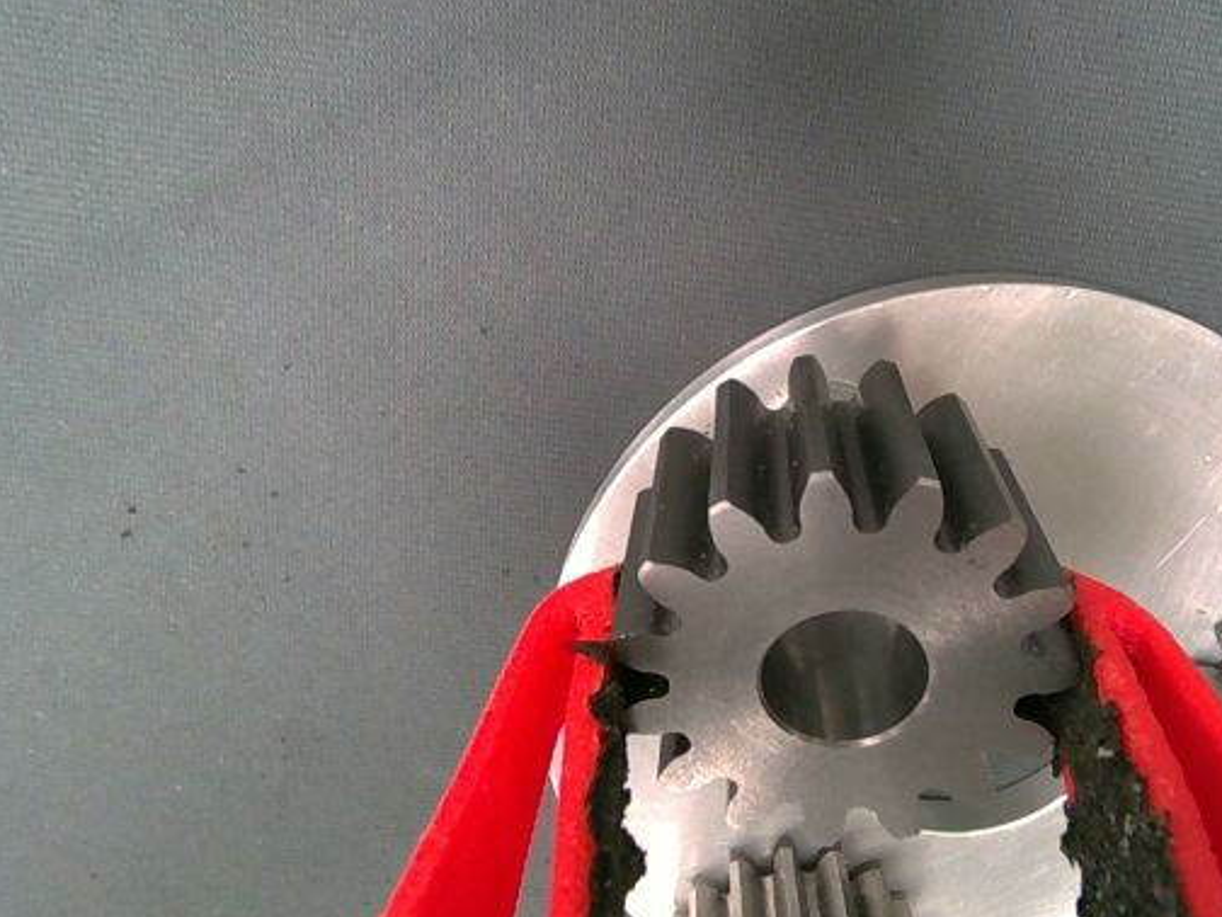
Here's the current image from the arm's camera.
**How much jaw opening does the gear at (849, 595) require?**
3.8 centimetres

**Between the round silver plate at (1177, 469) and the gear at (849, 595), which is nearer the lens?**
the gear

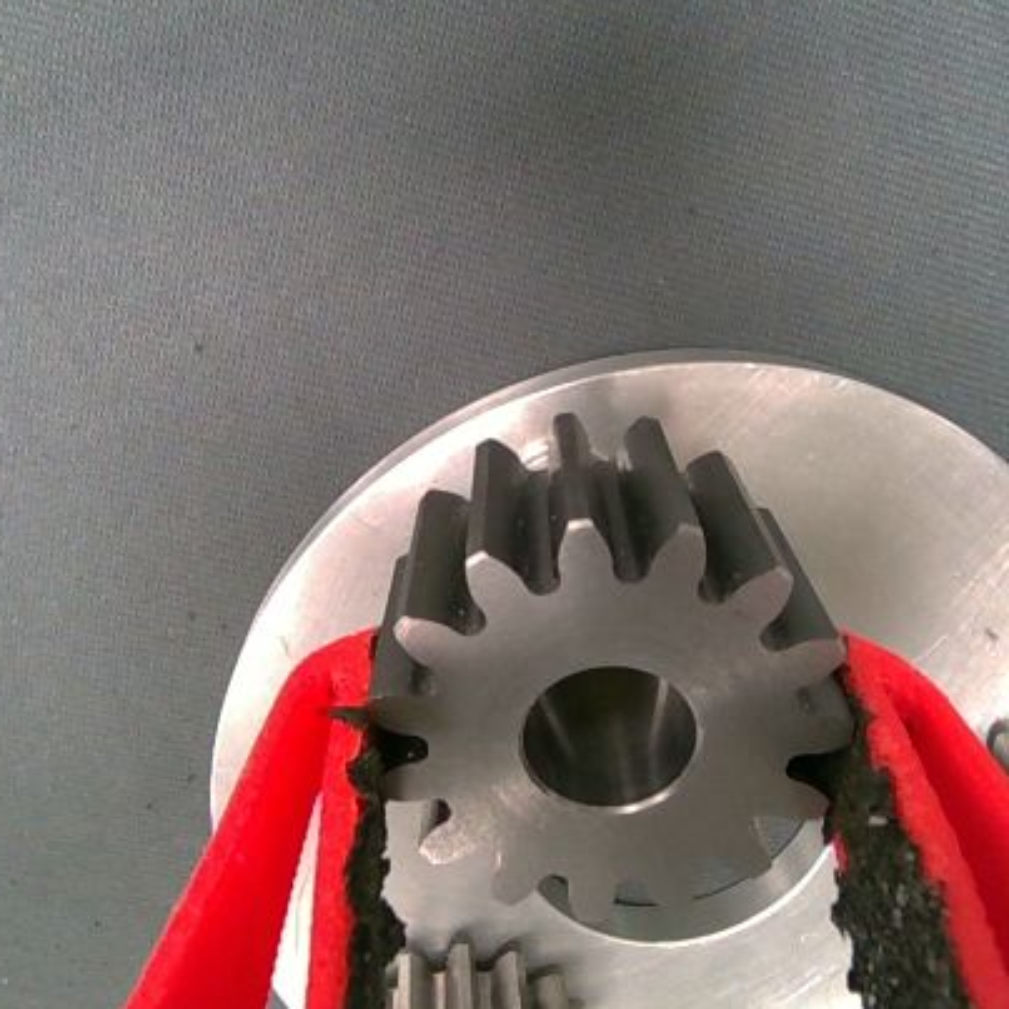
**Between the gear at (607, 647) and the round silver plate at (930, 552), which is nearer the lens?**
the gear

